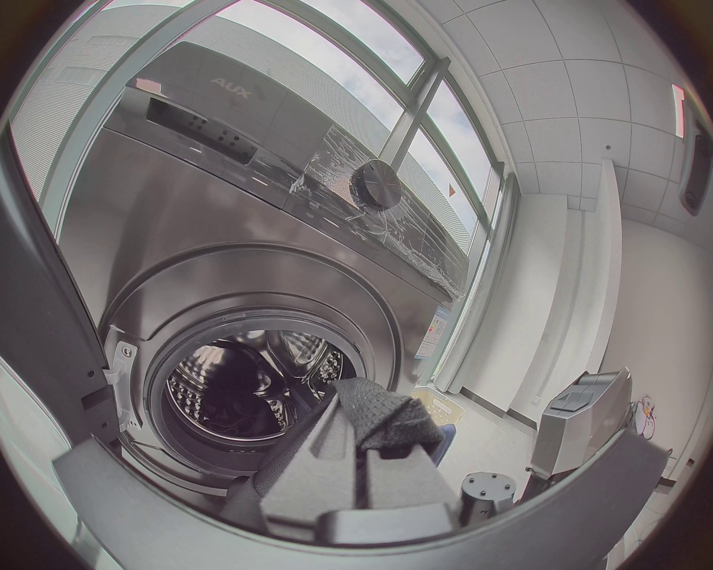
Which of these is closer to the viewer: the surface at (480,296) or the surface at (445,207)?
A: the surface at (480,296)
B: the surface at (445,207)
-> B
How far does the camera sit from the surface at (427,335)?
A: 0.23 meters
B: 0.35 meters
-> B
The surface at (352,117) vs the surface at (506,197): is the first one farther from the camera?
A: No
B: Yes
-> A
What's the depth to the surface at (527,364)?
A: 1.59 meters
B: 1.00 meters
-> A
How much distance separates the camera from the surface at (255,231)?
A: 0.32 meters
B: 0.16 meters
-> B
